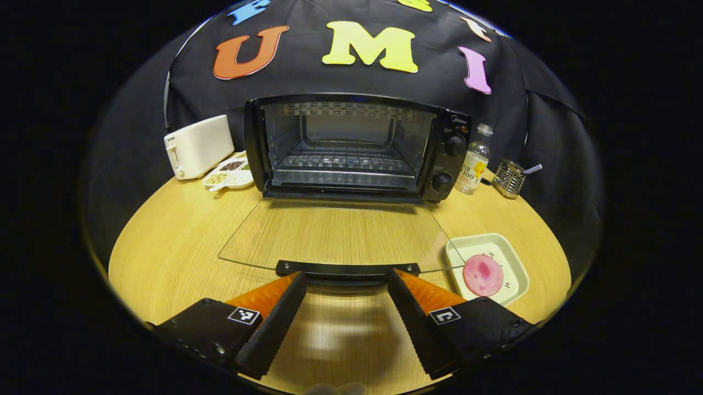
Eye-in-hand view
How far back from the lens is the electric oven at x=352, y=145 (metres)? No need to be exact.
Approximately 0.42 m.
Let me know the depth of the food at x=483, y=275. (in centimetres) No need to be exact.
Approximately 17 cm.
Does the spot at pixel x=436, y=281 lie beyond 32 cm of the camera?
No.
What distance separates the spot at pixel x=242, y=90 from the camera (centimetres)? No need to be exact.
Approximately 40 cm.
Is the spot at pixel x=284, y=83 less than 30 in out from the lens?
Yes.
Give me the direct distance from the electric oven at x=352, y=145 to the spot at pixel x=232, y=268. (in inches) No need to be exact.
Approximately 15 in.
